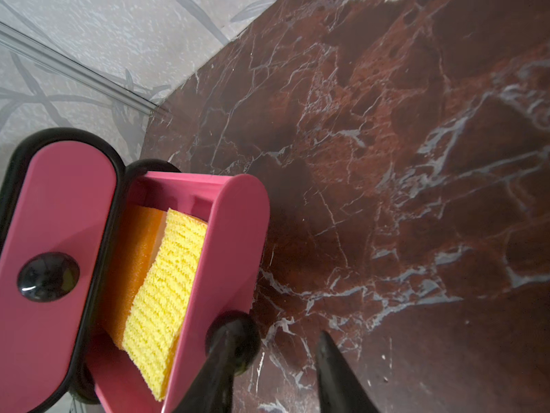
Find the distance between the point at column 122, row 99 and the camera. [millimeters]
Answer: I'd estimate 659 mm.
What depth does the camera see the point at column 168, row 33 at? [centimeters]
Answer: About 45.6 cm.
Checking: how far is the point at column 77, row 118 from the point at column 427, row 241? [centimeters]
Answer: That's roughly 80.3 cm.
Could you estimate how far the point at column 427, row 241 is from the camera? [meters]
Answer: Roughly 0.141 m from the viewpoint.
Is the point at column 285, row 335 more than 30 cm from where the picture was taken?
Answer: No
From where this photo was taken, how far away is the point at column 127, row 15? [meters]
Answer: Maybe 0.433 m.
